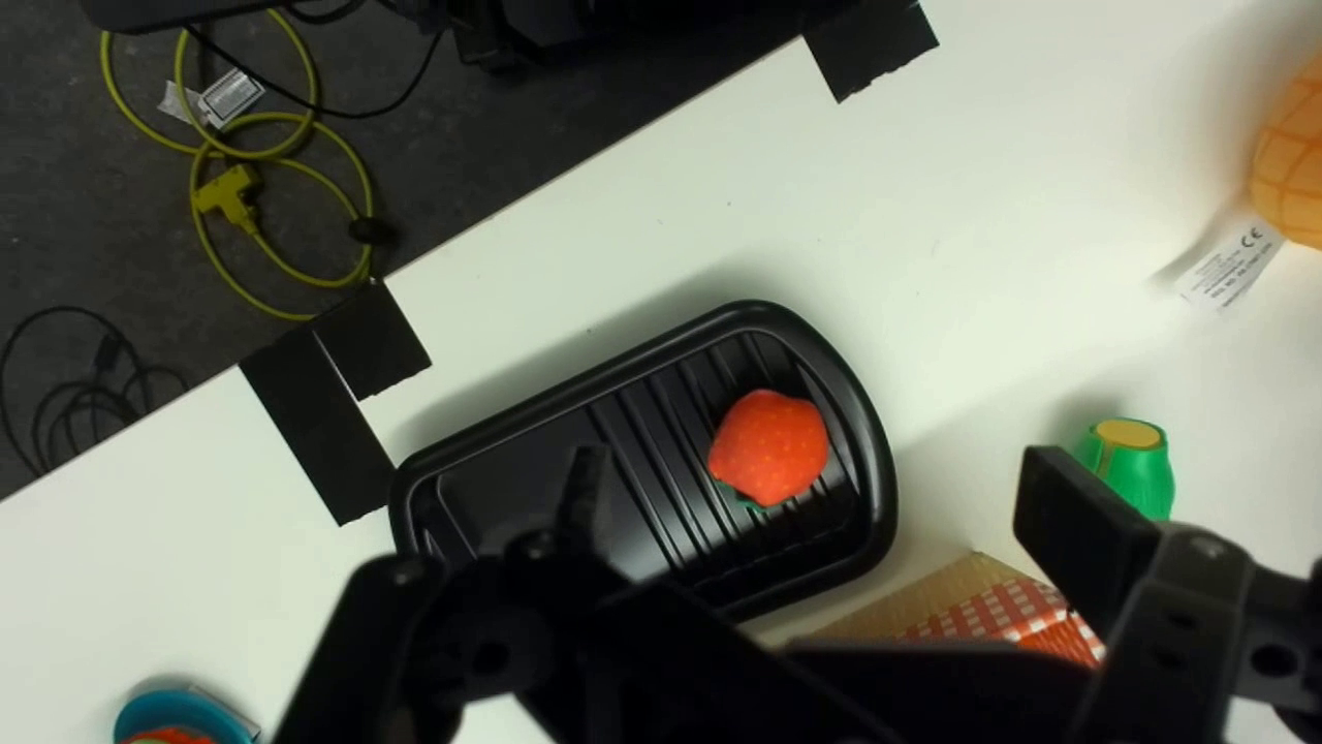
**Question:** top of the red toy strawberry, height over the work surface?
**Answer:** 5.2 centimeters

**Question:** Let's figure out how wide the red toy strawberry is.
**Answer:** 5.0 centimeters

